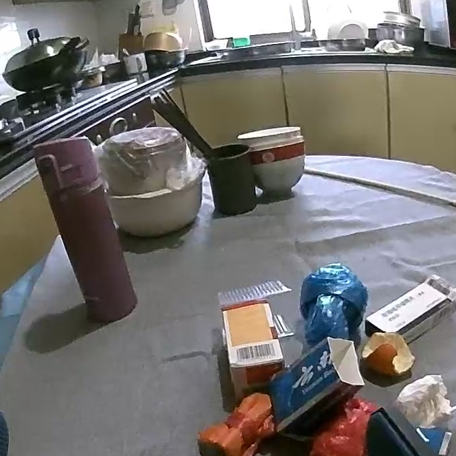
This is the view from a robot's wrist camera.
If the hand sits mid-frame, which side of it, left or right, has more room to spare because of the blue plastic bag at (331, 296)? left
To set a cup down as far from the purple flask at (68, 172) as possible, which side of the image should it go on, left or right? right
